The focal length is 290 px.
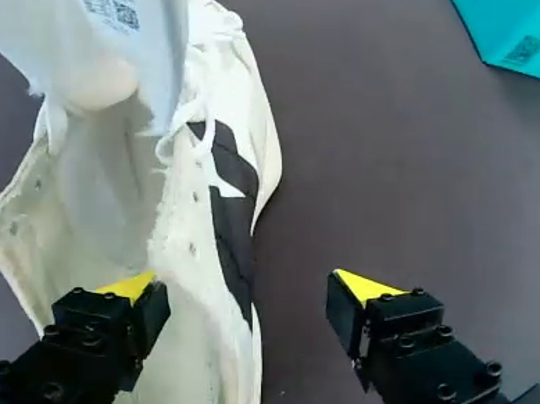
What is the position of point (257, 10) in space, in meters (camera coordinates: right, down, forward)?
(-0.008, -0.161, 0.209)

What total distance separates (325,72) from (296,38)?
0.039 metres

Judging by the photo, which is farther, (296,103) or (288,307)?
(296,103)

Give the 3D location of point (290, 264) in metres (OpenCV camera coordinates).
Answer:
(0.013, 0.038, 0.173)

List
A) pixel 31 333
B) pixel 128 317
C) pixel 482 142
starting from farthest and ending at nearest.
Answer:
pixel 482 142, pixel 31 333, pixel 128 317

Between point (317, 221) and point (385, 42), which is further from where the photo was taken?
point (385, 42)

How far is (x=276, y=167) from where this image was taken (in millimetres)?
178

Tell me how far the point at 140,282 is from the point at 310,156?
0.422ft

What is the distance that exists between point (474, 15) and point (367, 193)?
0.235 metres

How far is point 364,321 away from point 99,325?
0.078m

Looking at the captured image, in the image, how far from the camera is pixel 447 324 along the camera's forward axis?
168 millimetres

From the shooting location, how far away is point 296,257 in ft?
0.571

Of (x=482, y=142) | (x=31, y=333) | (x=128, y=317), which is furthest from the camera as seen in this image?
(x=482, y=142)

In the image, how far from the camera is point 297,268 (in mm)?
173

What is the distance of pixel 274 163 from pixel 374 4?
0.624 feet

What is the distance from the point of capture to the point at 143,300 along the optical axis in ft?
0.293

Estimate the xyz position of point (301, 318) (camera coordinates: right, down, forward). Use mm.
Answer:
(20, 71, 167)

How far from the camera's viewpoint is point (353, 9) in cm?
21.4

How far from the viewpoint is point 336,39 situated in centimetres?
20.6

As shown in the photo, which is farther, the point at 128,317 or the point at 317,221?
the point at 317,221

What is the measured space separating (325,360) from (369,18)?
270 mm

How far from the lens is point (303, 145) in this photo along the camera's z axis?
18.7cm

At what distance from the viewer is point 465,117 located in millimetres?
198
